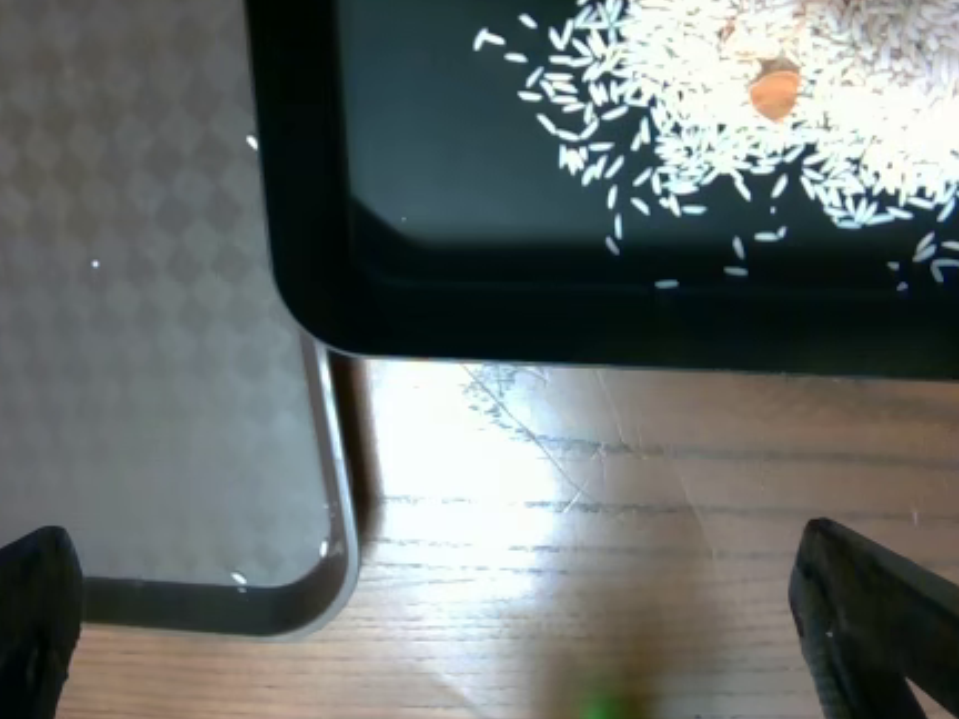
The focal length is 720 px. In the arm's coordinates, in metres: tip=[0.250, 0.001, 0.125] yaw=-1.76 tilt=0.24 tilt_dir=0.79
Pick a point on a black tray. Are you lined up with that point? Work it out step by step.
Black tray: pixel (440, 258)
Spot straight below the gripper: (507, 326)
Gap right in the picture ~ -0.023 m
Gap up in the picture ~ 0.015 m
Picture right, in the arm's axes = (cos(yaw), sin(yaw)) = (cos(-1.76), sin(-1.76)) = (-0.188, -0.982)
Picture up, in the arm's axes = (-sin(yaw), cos(yaw)) = (0.982, -0.188)
Move = gap right * picture right + gap up * picture up = -0.023 * (-0.188, -0.982) + 0.015 * (0.982, -0.188) = (0.019, 0.020) m
Target = tip + move = (0.250, 0.001) + (0.019, 0.020) = (0.269, 0.021) m
Length of the move = sqrt(0.019**2 + 0.020**2) = 0.028 m
Lined up (within 0.02 m)? 0.028 >= 0.02, so no
